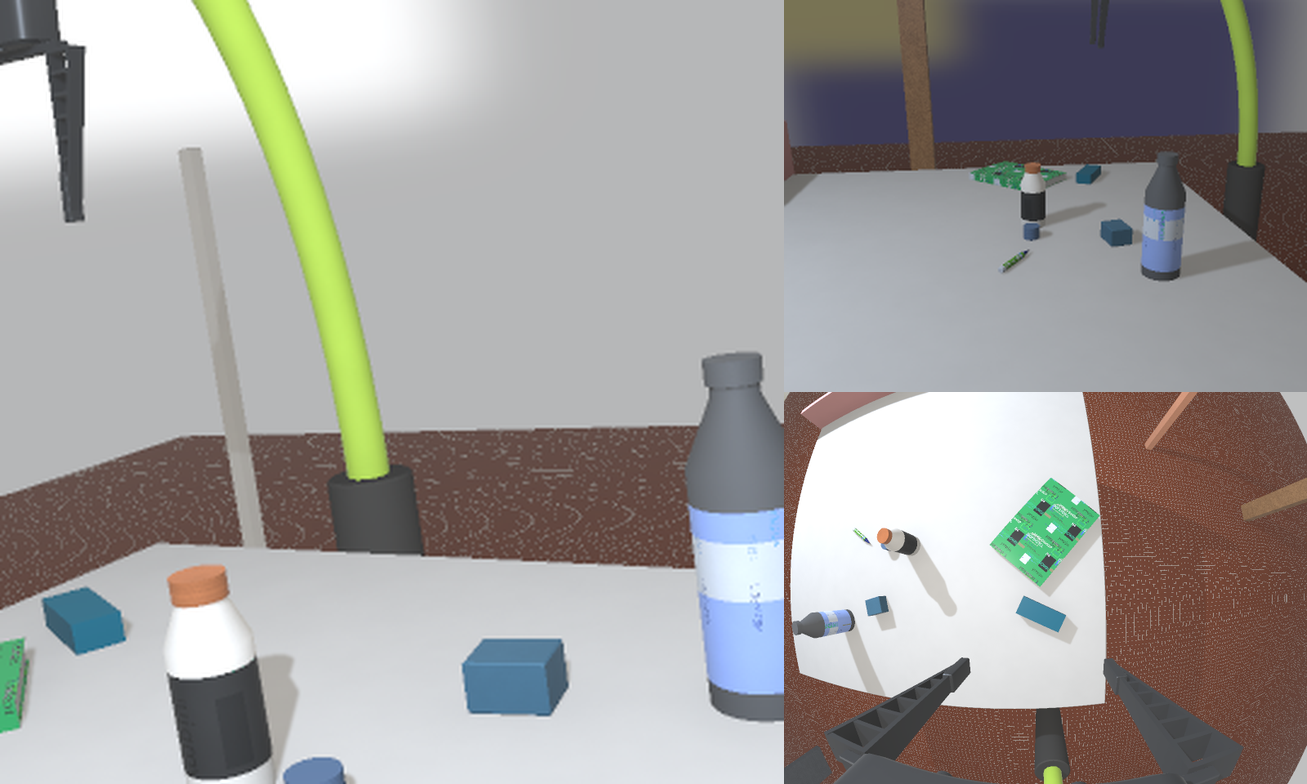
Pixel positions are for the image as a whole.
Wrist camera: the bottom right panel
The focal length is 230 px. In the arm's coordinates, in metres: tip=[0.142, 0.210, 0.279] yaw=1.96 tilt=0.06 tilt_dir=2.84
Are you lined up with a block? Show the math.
Block: at (1041, 613)
Going straight down, the gripper lands at: (1038, 620)
Error right in the picture ≈ 0.005 m
Error up in the picture ≈ 0.013 m
Picture right, in the arm's axes = (cos(yaw), sin(yaw)) = (cos(1.96), sin(1.96)) = (-0.379, 0.925)
Picture up, in the arm's axes = (-sin(yaw), cos(yaw)) = (-0.925, -0.379)
Move = error right × picture right + error up × picture up = 0.005 × (-0.379, 0.925) + 0.013 × (-0.925, -0.379) = (-0.014, 0.000) m
Goal = tip + move = (0.142, 0.210) + (-0.014, 0.000) = (0.128, 0.210) m
Length of the move = √((-0.014)² + 0.000²) = 0.014 m
Lined up (within 0.02 m)? 0.014 < 0.02, so yes
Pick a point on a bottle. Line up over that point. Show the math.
Bottle: at (899, 541)
Going straight down, the gripper lands at: (1038, 620)
Error right in the picture ≈ -0.272 m
Error up in the picture ≈ 0.156 m
Picture right, in the arm's axes = (cos(yaw), sin(yaw)) = (cos(1.96), sin(1.96)) = (-0.379, 0.925)
Picture up, in the arm's axes = (-sin(yaw), cos(yaw)) = (-0.925, -0.379)
Move = error right × picture right + error up × picture up = -0.272 × (-0.379, 0.925) + 0.156 × (-0.925, -0.379) = (-0.041, -0.311) m
Goal = tip + move = (0.142, 0.210) + (-0.041, -0.311) = (0.101, -0.101) m
Length of the move = √((-0.041)² + (-0.311)²) = 0.314 m
Lined up before moving (within 0.02 m)? 0.314 ≥ 0.02, so no
